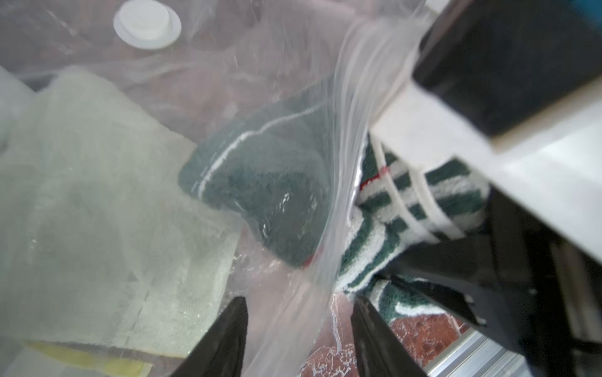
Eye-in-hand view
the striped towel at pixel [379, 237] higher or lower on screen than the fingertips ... higher
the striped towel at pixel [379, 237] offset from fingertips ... right by 4.4 cm, up by 1.2 cm, forward by 2.9 cm
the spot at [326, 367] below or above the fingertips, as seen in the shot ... below
